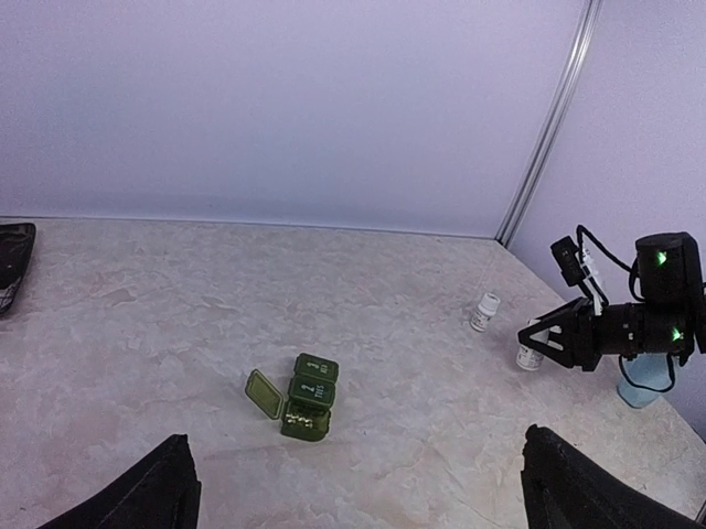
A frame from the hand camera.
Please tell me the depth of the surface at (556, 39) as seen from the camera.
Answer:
~68.5 centimeters
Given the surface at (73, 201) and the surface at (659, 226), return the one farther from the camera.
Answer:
The surface at (659, 226)
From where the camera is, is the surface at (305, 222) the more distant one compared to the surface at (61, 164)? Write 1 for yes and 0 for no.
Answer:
1
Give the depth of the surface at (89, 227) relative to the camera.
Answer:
~48.2 centimeters
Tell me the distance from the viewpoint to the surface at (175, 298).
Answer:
~42.2 centimeters
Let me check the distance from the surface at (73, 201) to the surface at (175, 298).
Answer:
~29.2 centimeters
